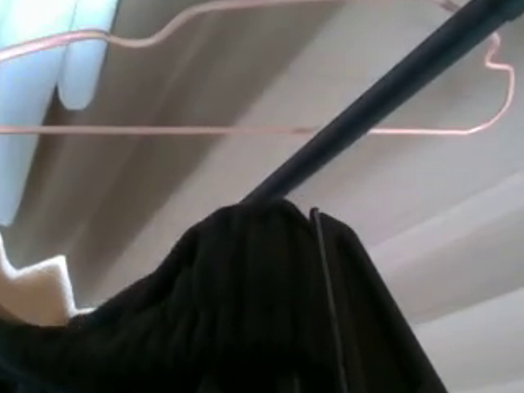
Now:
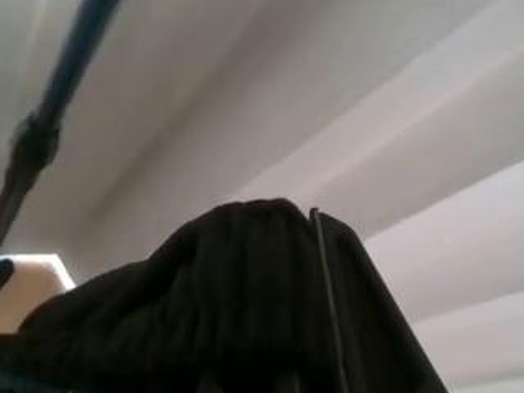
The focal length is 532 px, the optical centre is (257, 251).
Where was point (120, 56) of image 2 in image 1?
[234, 155]
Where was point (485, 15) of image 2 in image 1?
out of view
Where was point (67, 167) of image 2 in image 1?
[160, 238]
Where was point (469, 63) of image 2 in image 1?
out of view
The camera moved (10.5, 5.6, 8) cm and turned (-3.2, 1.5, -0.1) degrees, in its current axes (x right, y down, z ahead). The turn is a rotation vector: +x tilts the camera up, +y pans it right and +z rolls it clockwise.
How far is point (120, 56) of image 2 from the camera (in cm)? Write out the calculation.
Match in image 1: (234, 155)
Lens distortion: small
Corrected for the turn = (234, 155) rotated by (3.2, -1.5, 0.1) degrees = (220, 124)
Disparity in x = 220 - 120 = 100 px
Pixels from centre = 220 - 257 = -37 px
Depth = (focal length × move right - pixels from centre × move ahead) / disparity = (532 × 10.5 - (-37) × 8) / 100 = (5586 - (-296)) / 100 = 5882 / 100 = 58.8 cm
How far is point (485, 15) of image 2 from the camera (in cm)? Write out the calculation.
Match in image 1: out of view, so can't triangulate
Depth ≈ 41.8 cm
